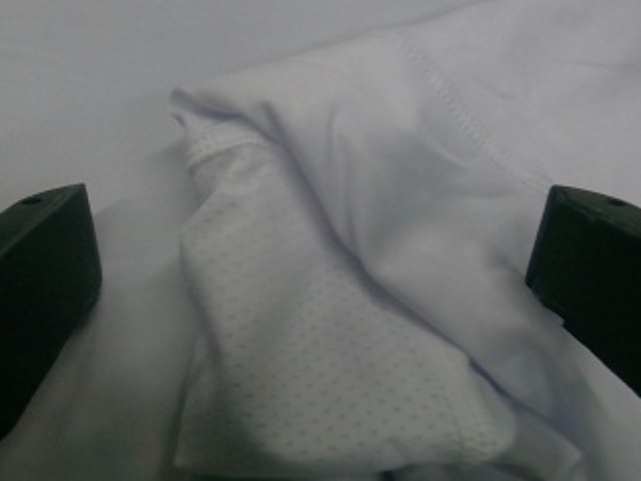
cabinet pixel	Not in view
white fabric in view	Yes
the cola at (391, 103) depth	Not in this picture
